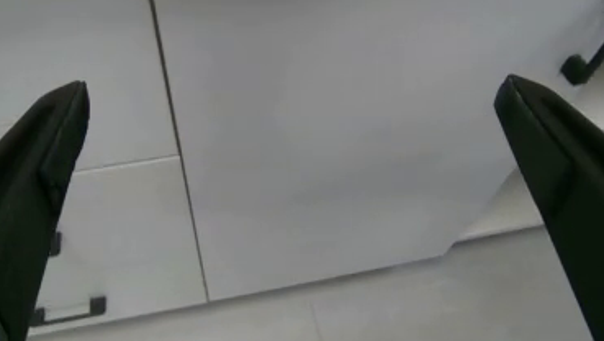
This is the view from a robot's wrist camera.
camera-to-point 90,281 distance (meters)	0.64
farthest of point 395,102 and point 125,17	point 395,102
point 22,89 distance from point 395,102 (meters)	0.29
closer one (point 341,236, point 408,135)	point 408,135
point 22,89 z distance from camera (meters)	0.34
